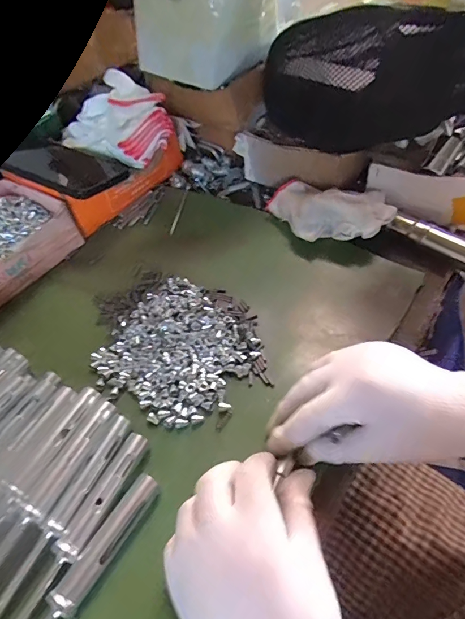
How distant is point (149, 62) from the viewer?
1.614 feet

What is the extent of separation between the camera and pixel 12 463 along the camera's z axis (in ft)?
0.935

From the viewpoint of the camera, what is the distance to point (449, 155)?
39.5 centimetres

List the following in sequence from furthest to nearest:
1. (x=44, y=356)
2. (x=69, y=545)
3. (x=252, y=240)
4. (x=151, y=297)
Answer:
(x=252, y=240) > (x=151, y=297) > (x=44, y=356) > (x=69, y=545)

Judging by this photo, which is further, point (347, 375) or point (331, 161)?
point (331, 161)

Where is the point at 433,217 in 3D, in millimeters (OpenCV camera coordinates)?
(223, -102, 443)

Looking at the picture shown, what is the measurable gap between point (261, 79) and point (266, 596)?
52.1cm

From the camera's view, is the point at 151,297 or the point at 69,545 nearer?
the point at 69,545

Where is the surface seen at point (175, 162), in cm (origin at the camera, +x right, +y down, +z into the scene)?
(-7.7, -20.0, 54.3)

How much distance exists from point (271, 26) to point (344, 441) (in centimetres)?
46.7

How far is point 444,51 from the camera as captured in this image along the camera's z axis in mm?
387

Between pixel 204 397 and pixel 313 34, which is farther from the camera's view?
pixel 313 34

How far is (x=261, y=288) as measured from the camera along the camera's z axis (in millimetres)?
408

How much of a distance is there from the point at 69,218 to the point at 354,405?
1.196 ft

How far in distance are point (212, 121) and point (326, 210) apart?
0.691ft

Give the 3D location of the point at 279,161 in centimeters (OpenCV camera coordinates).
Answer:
(5.5, -17.3, 46.6)

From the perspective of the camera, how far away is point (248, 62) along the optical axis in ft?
1.532

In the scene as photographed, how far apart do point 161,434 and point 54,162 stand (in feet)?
1.787

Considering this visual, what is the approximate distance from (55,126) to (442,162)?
48.7 centimetres

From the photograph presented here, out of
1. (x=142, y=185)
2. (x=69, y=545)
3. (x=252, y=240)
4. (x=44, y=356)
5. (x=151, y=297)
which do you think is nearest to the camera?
(x=69, y=545)

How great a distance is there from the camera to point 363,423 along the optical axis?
257 millimetres

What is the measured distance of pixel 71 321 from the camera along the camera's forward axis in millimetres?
393

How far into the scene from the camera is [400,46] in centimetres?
40.9
